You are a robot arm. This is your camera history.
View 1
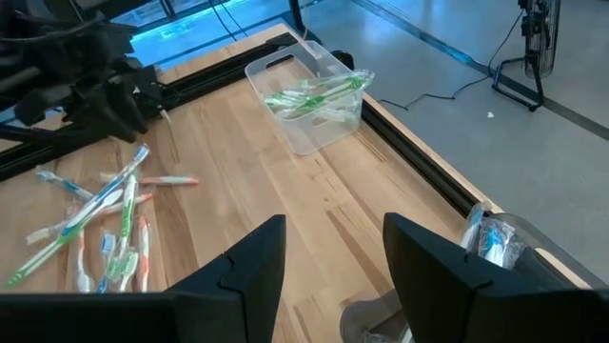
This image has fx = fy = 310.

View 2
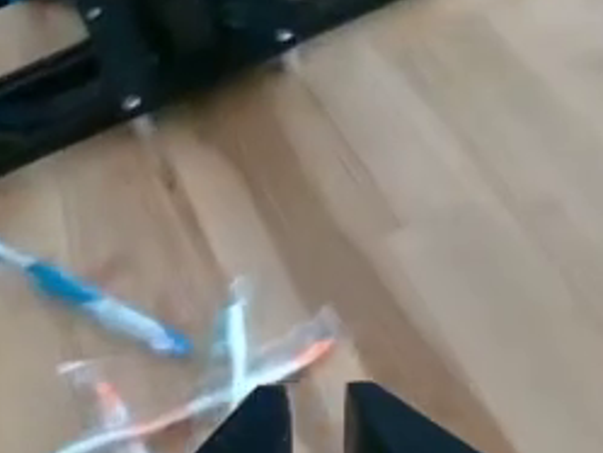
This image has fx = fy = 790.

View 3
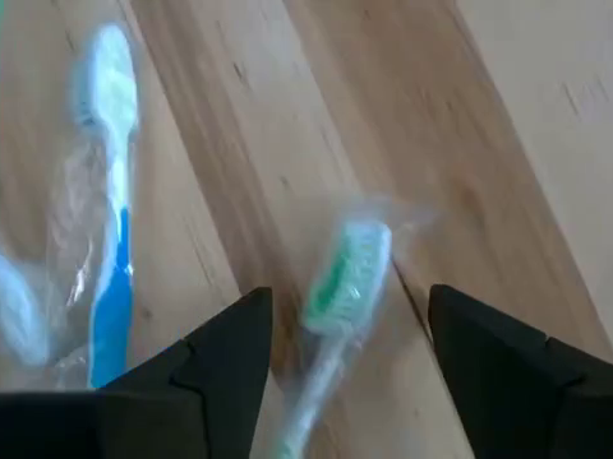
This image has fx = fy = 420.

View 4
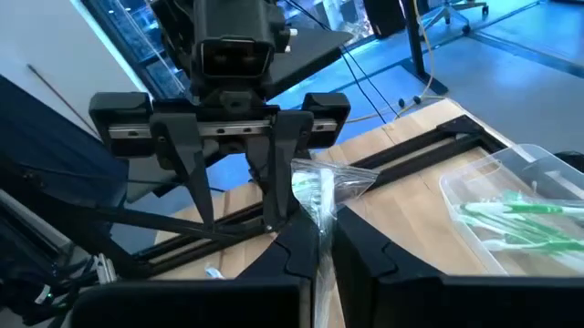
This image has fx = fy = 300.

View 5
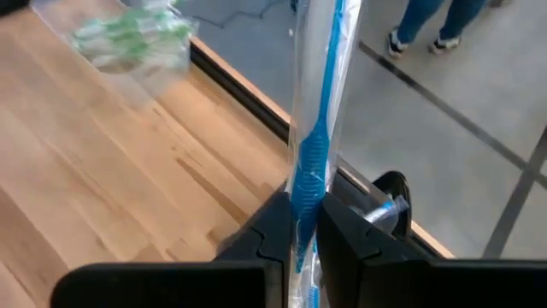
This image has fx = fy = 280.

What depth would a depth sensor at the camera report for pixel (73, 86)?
43.3cm
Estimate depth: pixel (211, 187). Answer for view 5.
39.7cm
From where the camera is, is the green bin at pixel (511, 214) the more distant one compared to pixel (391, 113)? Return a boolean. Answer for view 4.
false
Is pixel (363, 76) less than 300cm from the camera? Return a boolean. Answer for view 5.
true
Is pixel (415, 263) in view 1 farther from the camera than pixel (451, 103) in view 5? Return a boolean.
false
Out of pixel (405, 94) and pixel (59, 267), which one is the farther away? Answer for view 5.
pixel (405, 94)
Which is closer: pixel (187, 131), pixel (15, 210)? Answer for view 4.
pixel (187, 131)
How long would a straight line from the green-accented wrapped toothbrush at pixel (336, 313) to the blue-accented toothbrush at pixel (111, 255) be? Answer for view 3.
6.9cm
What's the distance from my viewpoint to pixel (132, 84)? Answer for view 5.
44.6cm
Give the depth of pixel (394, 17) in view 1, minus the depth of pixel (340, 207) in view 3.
238.3cm
